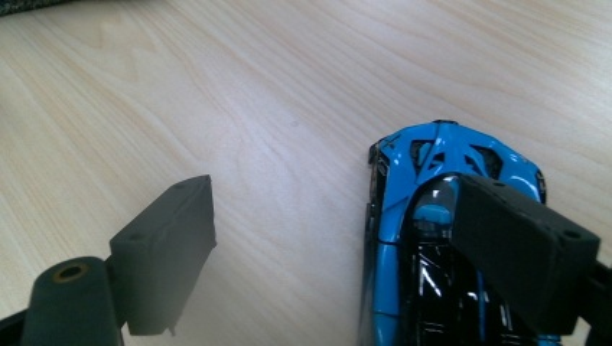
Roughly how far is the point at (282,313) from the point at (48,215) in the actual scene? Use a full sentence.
Between the point at (282,313) and the point at (48,215), the distance is 4.9 inches.
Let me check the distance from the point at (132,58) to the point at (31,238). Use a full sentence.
The point at (132,58) and the point at (31,238) sit about 4.5 inches from each other.
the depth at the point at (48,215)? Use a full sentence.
The z-distance from the camera to the point at (48,215) is 6.1 inches.
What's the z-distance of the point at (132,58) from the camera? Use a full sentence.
Seen from the camera, the point at (132,58) lies at a depth of 7.6 inches.
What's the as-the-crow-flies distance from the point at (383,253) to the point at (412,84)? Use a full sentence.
The distance of the point at (383,253) from the point at (412,84) is about 4.1 inches.
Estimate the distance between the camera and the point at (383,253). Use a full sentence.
In camera coordinates, the point at (383,253) has a depth of 4.5 inches.
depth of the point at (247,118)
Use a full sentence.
The z-distance from the camera to the point at (247,118) is 6.7 inches.
